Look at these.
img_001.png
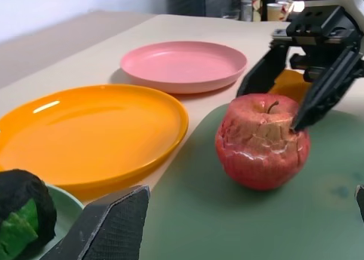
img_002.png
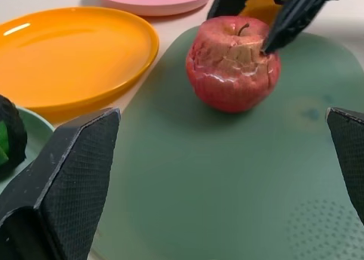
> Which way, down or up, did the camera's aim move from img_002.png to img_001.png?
up
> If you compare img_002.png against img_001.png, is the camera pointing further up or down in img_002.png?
down
